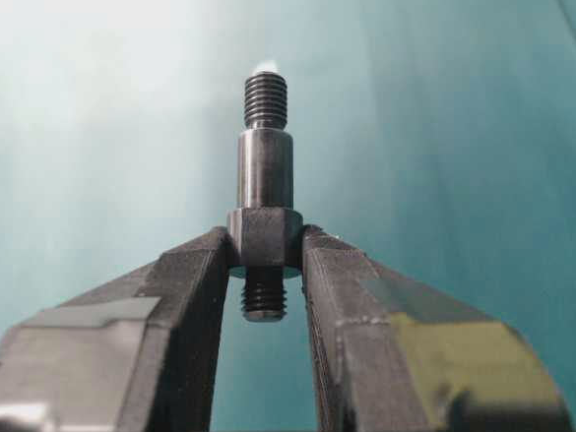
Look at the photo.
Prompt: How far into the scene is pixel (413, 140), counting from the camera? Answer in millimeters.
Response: It's 265 millimeters away.

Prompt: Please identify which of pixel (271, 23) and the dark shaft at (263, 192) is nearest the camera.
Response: Looks like the dark shaft at (263, 192).

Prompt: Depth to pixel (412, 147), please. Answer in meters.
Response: I'd say 0.264 meters.

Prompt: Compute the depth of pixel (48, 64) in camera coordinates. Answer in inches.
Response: It's 11.5 inches away.

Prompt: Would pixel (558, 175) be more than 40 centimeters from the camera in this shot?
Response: No.

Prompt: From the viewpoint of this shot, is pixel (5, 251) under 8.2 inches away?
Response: No.

